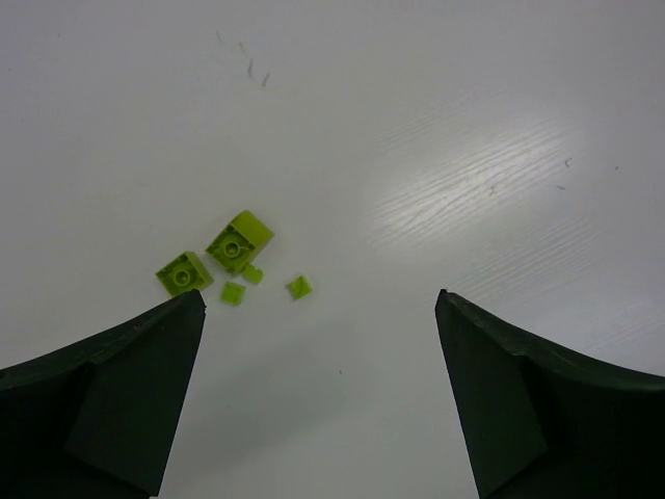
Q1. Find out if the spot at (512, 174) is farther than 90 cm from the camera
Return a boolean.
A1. false

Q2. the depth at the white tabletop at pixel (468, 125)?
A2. about 35.1 cm

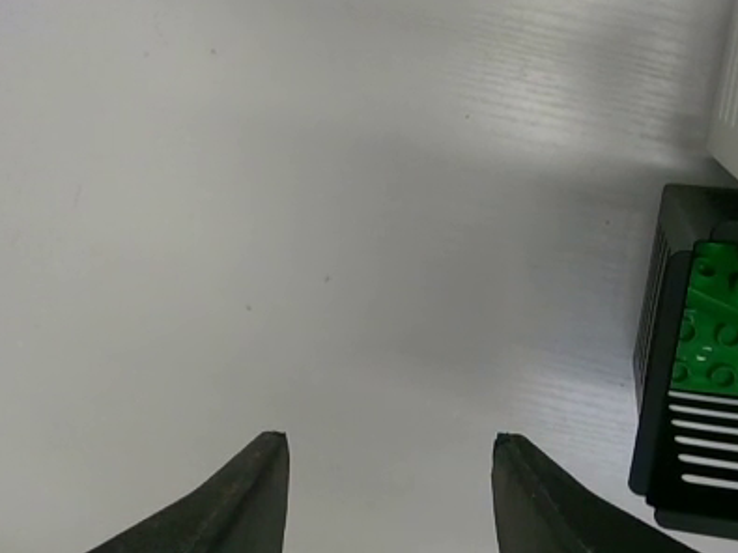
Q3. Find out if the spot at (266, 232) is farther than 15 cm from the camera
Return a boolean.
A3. true

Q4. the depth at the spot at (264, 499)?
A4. about 11.9 cm

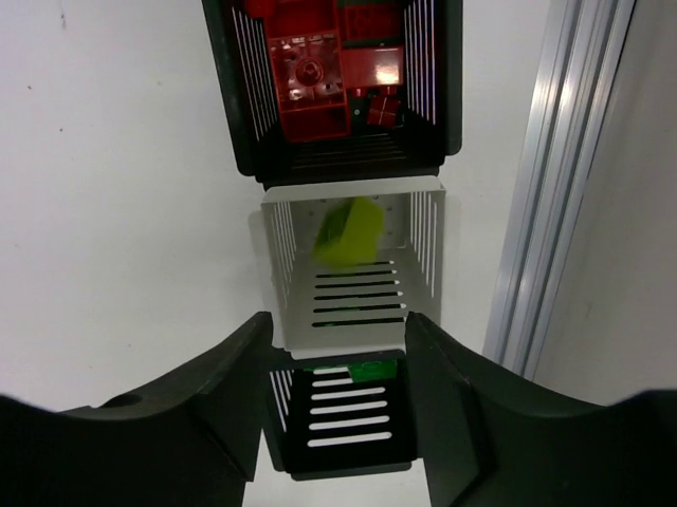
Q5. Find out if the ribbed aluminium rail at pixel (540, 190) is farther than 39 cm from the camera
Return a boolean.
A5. false

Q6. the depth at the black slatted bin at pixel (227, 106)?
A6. about 14.8 cm

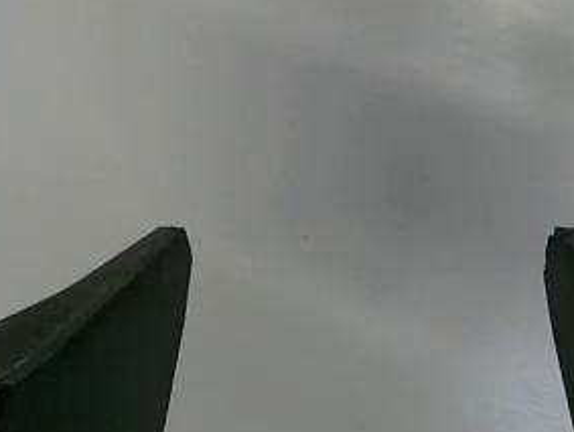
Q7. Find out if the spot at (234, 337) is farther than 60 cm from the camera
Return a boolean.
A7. false

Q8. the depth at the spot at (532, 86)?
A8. about 30.1 cm

